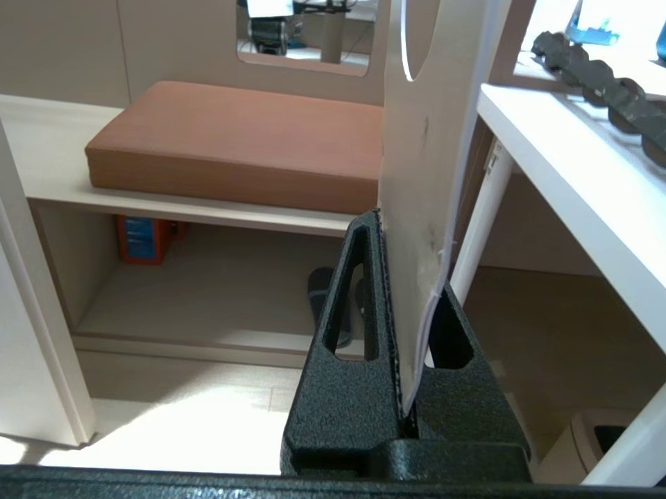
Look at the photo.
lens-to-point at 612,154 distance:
492 millimeters
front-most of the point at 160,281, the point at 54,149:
the point at 54,149
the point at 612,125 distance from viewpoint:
532 millimeters
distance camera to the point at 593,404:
1093 millimeters
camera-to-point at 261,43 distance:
1133 millimeters
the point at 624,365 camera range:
1210 millimeters
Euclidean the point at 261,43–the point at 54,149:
547 millimeters
